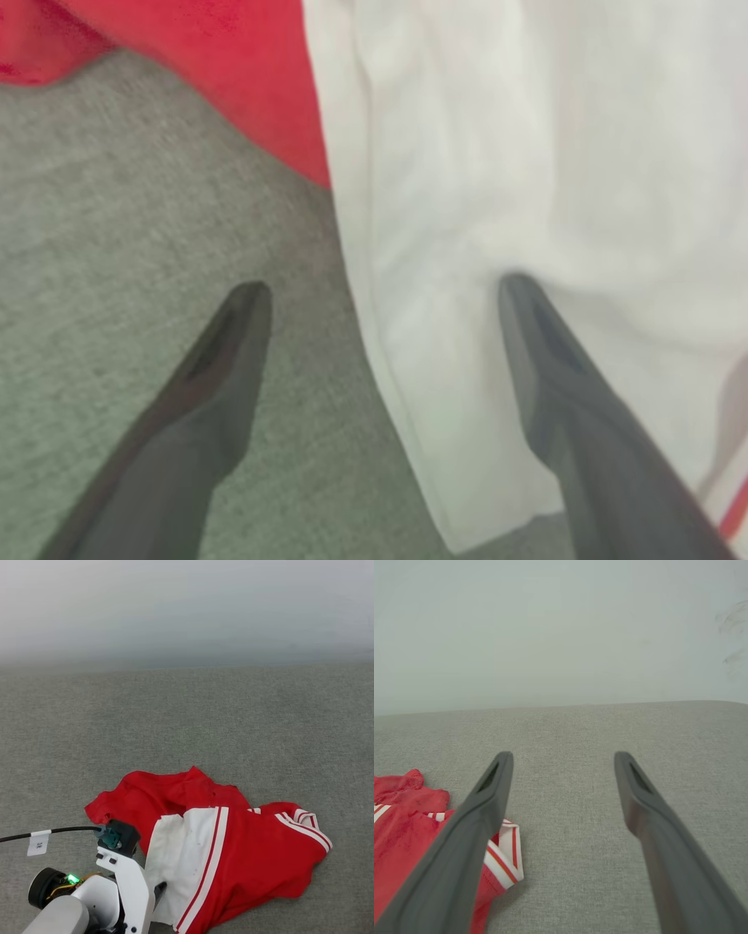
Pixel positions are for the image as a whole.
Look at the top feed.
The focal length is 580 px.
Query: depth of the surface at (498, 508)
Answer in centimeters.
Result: approximately 11.6 centimeters
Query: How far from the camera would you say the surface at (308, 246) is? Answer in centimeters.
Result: approximately 11.5 centimeters
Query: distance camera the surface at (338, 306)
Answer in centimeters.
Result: approximately 11.5 centimeters
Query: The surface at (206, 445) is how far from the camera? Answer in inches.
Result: approximately 3.0 inches
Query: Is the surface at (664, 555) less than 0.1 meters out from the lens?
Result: yes
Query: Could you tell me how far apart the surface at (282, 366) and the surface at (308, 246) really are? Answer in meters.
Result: approximately 0.024 meters
